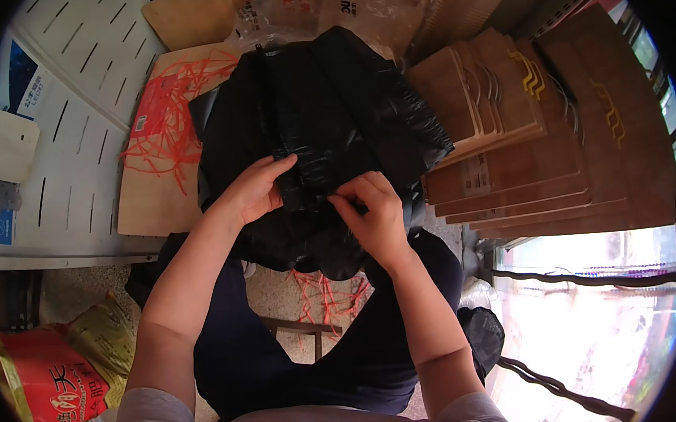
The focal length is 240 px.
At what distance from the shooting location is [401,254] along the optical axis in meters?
0.293

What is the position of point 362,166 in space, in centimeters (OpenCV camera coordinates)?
(4.0, -7.2, 39.1)

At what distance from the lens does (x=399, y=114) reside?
1.202ft

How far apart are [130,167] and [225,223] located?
374 millimetres

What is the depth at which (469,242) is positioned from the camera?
920 mm

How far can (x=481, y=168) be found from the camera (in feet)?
1.790

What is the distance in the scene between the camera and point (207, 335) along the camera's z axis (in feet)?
1.204

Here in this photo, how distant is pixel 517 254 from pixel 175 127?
1.422 metres

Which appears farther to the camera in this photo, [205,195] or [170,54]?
[170,54]

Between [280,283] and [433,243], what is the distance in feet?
1.777

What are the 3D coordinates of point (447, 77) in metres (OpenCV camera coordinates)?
(0.257, -0.308, 0.456)

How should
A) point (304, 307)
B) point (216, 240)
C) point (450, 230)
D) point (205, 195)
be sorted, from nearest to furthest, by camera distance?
point (216, 240)
point (205, 195)
point (304, 307)
point (450, 230)

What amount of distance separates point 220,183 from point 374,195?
0.773 ft

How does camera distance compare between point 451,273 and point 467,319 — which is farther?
point 467,319

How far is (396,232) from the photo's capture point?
0.941ft

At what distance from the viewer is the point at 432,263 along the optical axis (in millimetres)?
402

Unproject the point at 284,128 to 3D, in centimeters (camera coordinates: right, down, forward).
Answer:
(-8.2, -12.6, 35.0)

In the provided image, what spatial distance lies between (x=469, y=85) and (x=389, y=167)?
298mm

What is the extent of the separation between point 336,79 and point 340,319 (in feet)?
2.449

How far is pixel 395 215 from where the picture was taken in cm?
28.2

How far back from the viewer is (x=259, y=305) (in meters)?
0.773

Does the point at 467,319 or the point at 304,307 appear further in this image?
the point at 304,307

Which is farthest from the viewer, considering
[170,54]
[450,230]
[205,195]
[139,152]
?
[450,230]
